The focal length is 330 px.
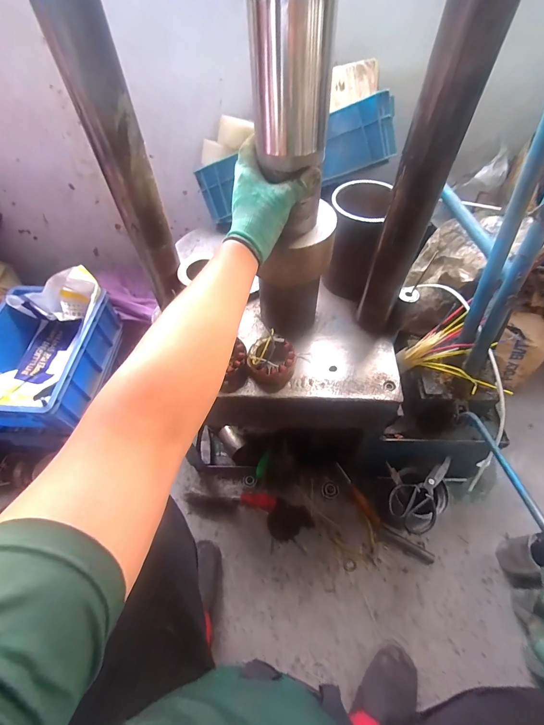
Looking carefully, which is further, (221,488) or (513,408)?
(513,408)

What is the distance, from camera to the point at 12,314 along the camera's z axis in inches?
37.10

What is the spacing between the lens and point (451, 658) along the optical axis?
0.716m

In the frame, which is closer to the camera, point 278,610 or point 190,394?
point 190,394

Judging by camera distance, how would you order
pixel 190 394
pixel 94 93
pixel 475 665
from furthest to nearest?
pixel 475 665
pixel 94 93
pixel 190 394

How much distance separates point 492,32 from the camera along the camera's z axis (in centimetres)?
32.1

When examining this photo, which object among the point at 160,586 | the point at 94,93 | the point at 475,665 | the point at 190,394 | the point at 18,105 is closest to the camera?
the point at 190,394

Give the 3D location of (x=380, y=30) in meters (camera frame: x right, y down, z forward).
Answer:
(0.234, -0.718, 0.717)

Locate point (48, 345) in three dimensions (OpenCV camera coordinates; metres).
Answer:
(-0.673, -0.050, 1.001)

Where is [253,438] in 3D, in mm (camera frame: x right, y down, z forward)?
(-52, 208, 912)

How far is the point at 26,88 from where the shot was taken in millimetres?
825

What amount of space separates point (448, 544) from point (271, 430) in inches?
20.34

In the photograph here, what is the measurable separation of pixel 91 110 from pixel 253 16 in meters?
0.198

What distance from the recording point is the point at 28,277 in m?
1.211

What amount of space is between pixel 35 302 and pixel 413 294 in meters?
1.006

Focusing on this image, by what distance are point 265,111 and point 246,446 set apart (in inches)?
29.37

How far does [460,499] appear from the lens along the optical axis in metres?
0.873

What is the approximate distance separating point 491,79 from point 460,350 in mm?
719

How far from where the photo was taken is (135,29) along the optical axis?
72.4cm

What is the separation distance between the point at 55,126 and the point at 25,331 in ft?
1.873

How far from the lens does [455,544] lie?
2.700 ft

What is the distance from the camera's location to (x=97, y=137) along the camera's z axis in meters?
0.393

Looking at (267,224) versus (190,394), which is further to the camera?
(267,224)
